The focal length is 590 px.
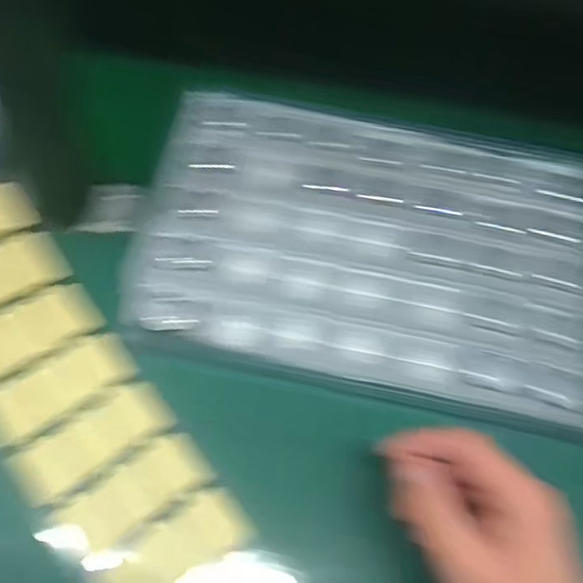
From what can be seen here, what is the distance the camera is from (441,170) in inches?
19.18

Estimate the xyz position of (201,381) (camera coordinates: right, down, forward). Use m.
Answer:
(-0.060, 0.060, 0.381)

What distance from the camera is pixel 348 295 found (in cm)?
41.4

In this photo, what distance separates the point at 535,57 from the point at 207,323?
95.6cm

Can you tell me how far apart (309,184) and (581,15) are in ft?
2.720

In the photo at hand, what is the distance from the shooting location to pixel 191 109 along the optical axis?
468 millimetres

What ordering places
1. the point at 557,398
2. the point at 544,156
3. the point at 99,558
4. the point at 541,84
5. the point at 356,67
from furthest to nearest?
1. the point at 356,67
2. the point at 541,84
3. the point at 544,156
4. the point at 557,398
5. the point at 99,558

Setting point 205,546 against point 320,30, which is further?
point 320,30

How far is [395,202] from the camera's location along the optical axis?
1.497ft

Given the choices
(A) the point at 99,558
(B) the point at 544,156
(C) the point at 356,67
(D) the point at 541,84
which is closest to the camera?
(A) the point at 99,558

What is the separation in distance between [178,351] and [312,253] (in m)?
0.116

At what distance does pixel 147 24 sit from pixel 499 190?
1021 millimetres

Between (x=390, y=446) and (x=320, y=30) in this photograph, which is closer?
(x=390, y=446)

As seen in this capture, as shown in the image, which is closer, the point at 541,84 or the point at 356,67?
the point at 541,84

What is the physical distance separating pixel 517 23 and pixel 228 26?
54.1 cm

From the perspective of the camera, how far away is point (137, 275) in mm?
397

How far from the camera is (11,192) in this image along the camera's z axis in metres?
0.389

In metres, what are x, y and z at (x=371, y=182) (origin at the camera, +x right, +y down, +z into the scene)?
(0.057, -0.080, 0.474)

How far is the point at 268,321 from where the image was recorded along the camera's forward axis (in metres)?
0.396

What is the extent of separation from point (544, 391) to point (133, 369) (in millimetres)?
261

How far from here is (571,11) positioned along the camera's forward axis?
1.069 metres

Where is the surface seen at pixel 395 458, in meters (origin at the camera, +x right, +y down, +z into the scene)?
(0.055, 0.093, 0.327)

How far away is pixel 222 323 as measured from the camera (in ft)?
1.281
